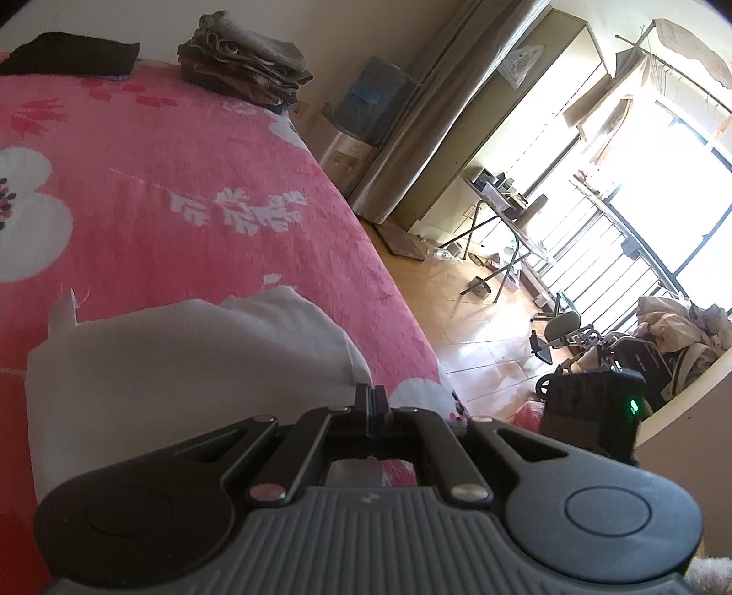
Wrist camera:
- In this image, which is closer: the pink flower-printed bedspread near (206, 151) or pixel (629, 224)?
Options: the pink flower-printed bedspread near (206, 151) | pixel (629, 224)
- the pink flower-printed bedspread near (206, 151)
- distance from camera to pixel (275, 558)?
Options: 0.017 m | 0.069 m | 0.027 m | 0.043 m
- 0.043 m
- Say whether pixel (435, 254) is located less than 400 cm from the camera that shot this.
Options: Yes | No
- Yes
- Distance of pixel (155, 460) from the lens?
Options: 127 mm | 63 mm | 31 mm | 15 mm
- 63 mm
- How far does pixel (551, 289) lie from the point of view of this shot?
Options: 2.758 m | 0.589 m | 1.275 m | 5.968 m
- 2.758 m
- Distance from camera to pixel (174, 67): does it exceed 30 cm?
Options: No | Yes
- Yes
